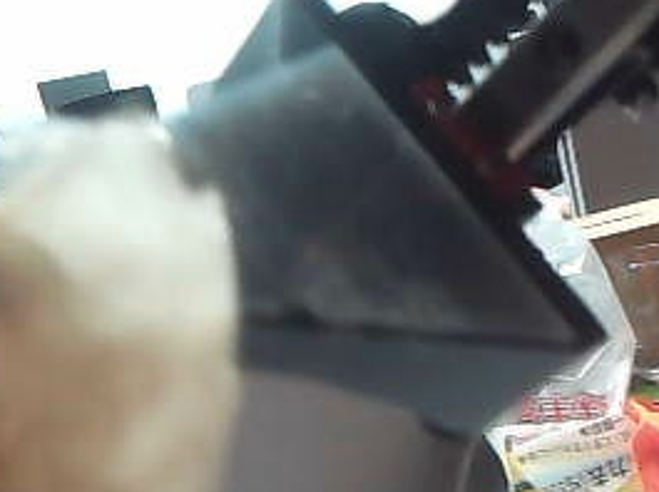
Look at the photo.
1. dist the spot at pixel (x=520, y=132) to the spot at pixel (x=486, y=344)?
a: 72 millimeters
b: 37 millimeters
c: 141 millimeters
d: 19 millimeters
b
2. The spot at pixel (x=520, y=132): less than 200 millimeters from camera?
a: No
b: Yes
b
3. Quick check: how far is the spot at pixel (x=329, y=369) from the spot at pixel (x=553, y=284)?
a: 60 millimeters
b: 35 millimeters
b
4. how much further is the spot at pixel (x=560, y=398) than the spot at pixel (x=431, y=232) from the cam
a: 503 millimeters
b: 797 millimeters
b
5. Camera-to-spot at pixel (x=625, y=287) range?
a: 988 millimeters
b: 1657 millimeters
c: 589 millimeters
a
